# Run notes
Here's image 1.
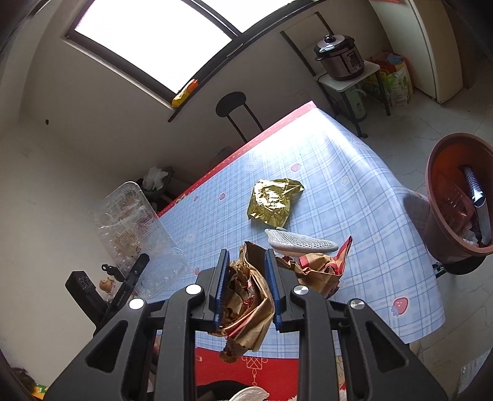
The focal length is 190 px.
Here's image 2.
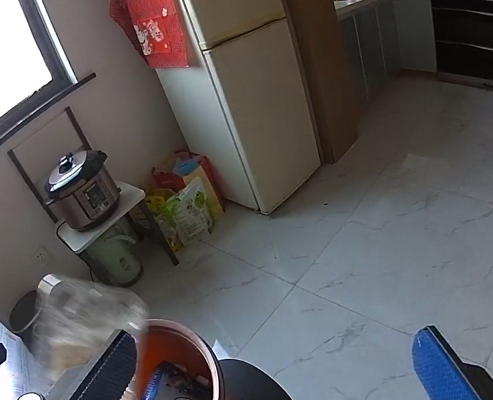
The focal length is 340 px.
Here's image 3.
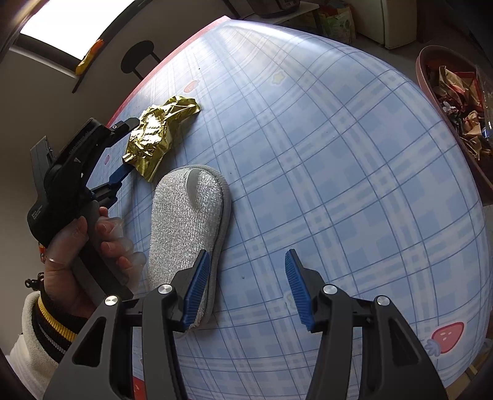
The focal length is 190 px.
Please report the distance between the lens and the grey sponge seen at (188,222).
about 6.0 inches

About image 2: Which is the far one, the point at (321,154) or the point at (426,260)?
the point at (321,154)

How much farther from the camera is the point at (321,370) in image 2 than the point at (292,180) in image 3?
33.9 inches

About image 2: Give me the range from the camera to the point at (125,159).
about 66.4 inches

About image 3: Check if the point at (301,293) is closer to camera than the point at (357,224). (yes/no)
yes

